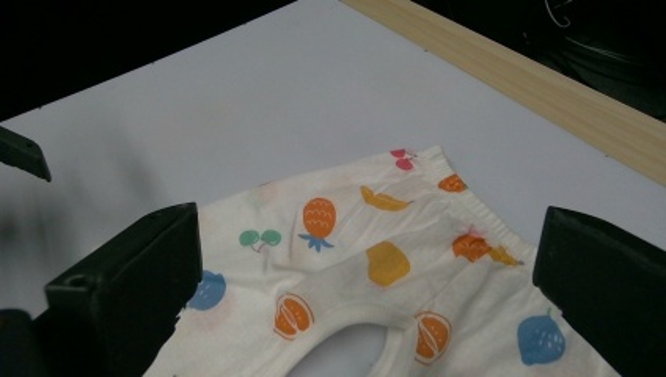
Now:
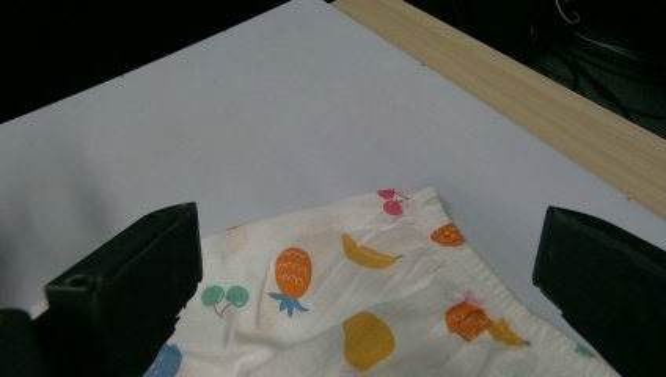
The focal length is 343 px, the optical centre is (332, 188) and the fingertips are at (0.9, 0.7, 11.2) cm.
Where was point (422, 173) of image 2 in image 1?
[428, 137]
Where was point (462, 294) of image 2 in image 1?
[466, 227]
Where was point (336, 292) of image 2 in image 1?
[359, 230]
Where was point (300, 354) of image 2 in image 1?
[331, 273]
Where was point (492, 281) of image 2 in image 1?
[491, 217]
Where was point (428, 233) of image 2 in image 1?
[435, 182]
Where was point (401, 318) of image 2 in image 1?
[415, 246]
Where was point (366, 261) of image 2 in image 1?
[383, 205]
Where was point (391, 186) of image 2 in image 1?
[402, 145]
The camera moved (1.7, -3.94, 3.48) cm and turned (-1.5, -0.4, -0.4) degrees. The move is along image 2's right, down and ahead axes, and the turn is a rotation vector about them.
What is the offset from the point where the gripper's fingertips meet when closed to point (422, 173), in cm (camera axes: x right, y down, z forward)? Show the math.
Match in image 1: (428, 137)
Lens distortion: small
Corrected for the turn = (428, 137) rotated by (1.5, 0.4, 0.4) degrees = (431, 128)
Shift in y = 128 - 173 = -45 px
Pixels from centre = 128 - 188 = -60 px
Depth = (focal length * move down - pixels from centre * move ahead) / shift = (343 * (-3.94) - (-60) * 3.48) / (-45) = (-1351.42 - (-208.8)) / (-45) = -1142.62 / (-45) = 25.4 cm
Right of the camera = (x - centre x) * depth / focal length = (422 - 332) * 25.4 / 343 = 6.7 cm
Down from the camera = (y - centre y) * depth / focal length = (173 - 188) * 25.4 / 343 = -1.1 cm
Offset = (right, down, depth) - fingertips = (6.7, -1.1, 25.4) - (0.9, 0.7, 11.2) = (5.8, -1.8, 14.2) cm
Is that point where the fingertips would close? no
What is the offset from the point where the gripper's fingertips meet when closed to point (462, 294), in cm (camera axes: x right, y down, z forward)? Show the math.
Match in image 1: (466, 227)
Lens distortion: small
Corrected for the turn = (466, 227) rotated by (1.5, 0.4, 0.4) degrees = (468, 219)
Shift in y = 219 - 294 = -75 px
Pixels from centre = 219 - 188 = 31 px
Depth = (focal length * move down - pixels from centre * move ahead) / shift = (343 * (-3.94) - 31 * 3.48) / (-75) = (-1351.42 - 107.88) / (-75) = -1459.3 / (-75) = 19.5 cm
Right of the camera = (x - centre x) * depth / focal length = (462 - 332) * 19.5 / 343 = 7.4 cm
Down from the camera = (y - centre y) * depth / focal length = (294 - 188) * 19.5 / 343 = 6.0 cm
Offset = (right, down, depth) - fingertips = (7.4, 6.0, 19.5) - (0.9, 0.7, 11.2) = (6.5, 5.3, 8.3) cm
Is that point where the fingertips would close? no
